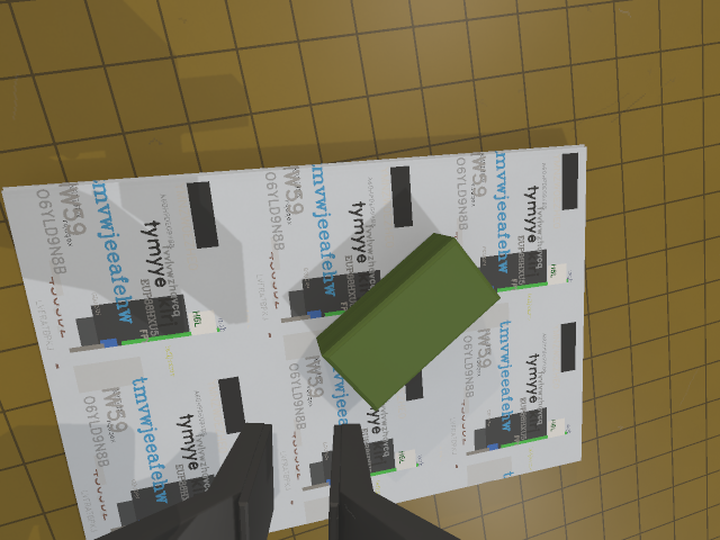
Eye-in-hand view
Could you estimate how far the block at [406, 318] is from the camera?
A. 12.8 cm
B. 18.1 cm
A. 12.8 cm
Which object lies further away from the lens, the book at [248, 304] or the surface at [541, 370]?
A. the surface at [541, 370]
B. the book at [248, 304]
A. the surface at [541, 370]
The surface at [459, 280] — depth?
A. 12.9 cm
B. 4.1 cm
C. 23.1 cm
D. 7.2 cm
A. 12.9 cm
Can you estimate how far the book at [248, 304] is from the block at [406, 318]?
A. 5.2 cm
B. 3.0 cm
A. 5.2 cm
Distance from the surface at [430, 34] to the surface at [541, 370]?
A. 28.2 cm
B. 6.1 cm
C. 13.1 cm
C. 13.1 cm
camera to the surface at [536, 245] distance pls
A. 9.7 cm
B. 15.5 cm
B. 15.5 cm
